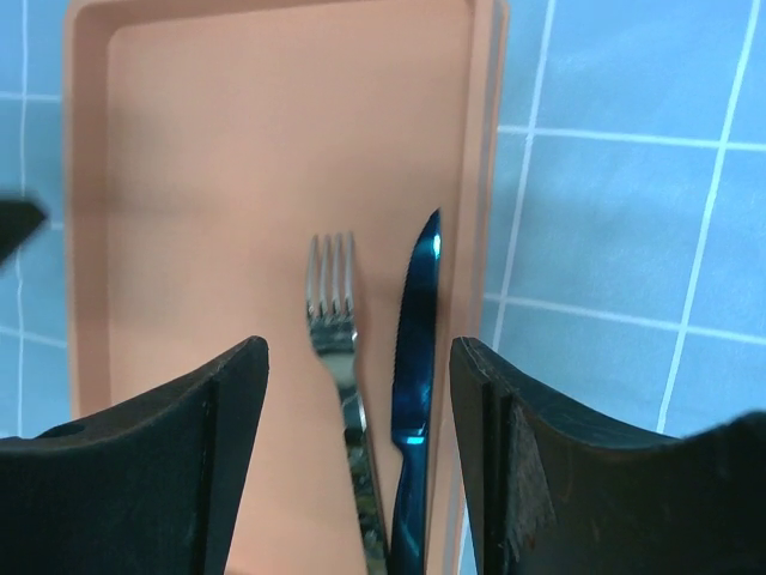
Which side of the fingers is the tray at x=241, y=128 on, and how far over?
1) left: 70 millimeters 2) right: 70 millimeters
1)
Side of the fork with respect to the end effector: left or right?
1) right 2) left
2)
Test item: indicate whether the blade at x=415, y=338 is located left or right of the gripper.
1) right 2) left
1)
